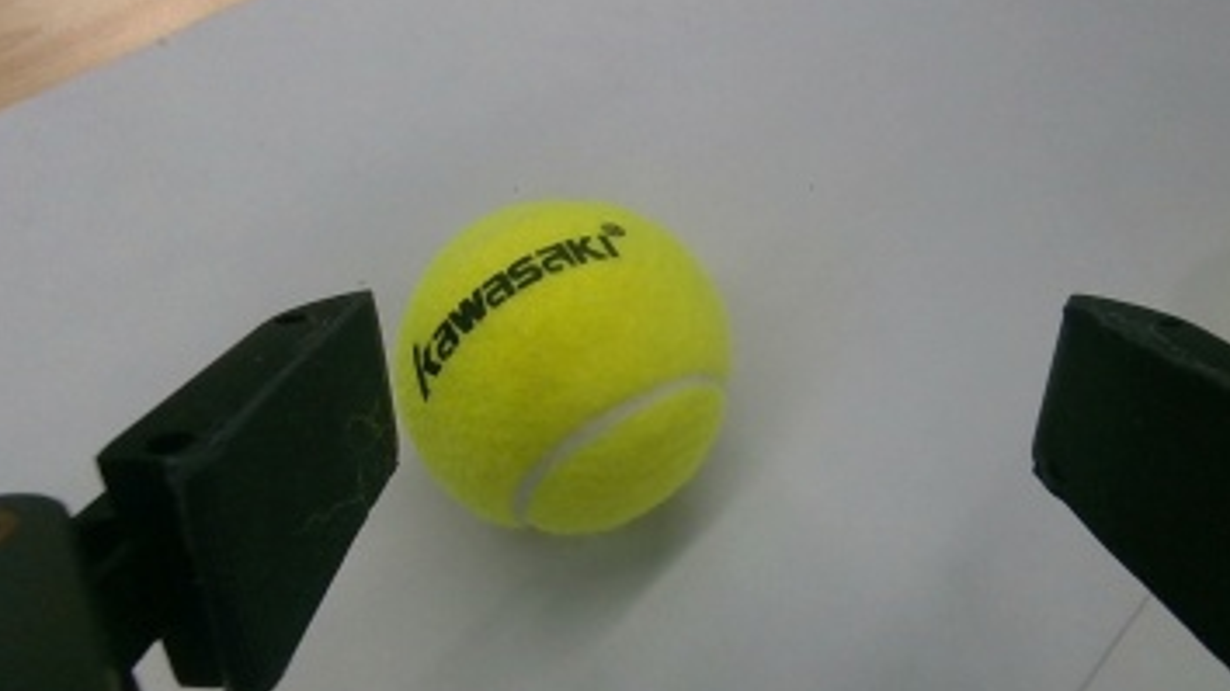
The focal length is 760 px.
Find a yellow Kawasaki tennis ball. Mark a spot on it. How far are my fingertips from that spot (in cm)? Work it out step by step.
Where the fingertips would meet: at (700, 363), depth ~ 10.8 cm
Yellow Kawasaki tennis ball: at (561, 352), depth ~ 12.4 cm
Forward = object depth - fingertip depth = 12.4 - 10.8 = 1.6 cm
Right of the fingertips ~ -2.2 cm
Down from the fingertips ~ -0.3 cm
Straight-line distance = sqrt(forward**2 + right**2 + down**2) = sqrt(1.6**2 + (-2.2)**2 + (-0.3)**2) = 2.7 cm
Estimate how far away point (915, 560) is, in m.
0.177
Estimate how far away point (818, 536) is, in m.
0.177
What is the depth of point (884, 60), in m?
0.246
